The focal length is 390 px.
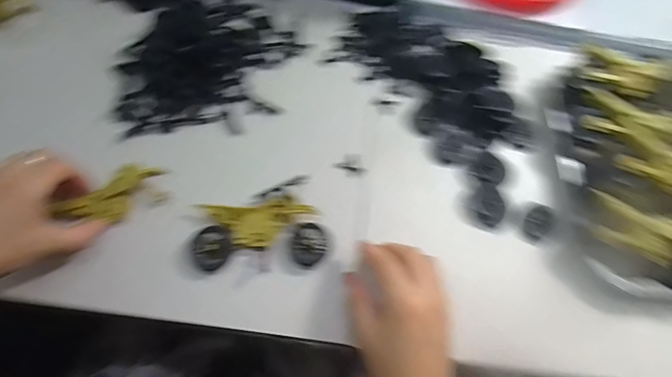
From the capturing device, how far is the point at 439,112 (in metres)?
0.423

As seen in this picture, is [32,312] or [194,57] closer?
[32,312]

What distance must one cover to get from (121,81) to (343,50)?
243 millimetres

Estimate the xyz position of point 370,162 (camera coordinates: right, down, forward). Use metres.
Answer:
(0.035, -0.026, 0.399)

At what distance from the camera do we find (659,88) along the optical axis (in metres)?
0.405

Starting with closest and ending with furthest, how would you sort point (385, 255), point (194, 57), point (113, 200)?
point (385, 255)
point (113, 200)
point (194, 57)

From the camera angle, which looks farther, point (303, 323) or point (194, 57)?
point (194, 57)

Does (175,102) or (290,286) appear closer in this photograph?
(290,286)

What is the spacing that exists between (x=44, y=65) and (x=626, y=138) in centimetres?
66.1

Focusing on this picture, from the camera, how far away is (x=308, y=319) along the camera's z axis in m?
0.327

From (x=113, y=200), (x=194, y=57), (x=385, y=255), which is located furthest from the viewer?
(x=194, y=57)

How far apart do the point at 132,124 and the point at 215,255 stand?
0.160 metres

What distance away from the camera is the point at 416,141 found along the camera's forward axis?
417 mm

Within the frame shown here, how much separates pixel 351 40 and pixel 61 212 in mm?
343

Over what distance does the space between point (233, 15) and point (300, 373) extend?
441mm

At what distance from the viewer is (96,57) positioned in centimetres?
52.8

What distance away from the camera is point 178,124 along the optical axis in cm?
38.5

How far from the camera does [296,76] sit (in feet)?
1.421

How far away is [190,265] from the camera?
0.330 meters

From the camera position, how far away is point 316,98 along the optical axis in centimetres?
42.8

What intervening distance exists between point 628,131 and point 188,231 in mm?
422

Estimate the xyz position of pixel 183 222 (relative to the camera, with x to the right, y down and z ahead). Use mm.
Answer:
(-134, 30, 342)

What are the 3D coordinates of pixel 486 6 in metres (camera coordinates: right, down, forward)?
(0.207, -0.250, 0.532)
